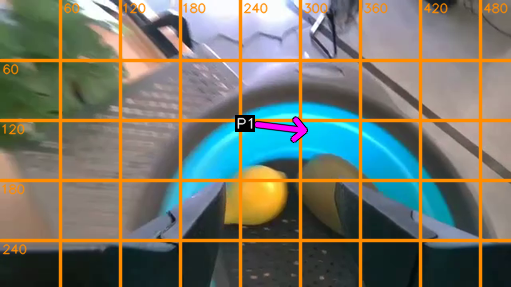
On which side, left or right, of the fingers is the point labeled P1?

right

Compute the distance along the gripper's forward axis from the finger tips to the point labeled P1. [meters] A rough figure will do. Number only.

0.10

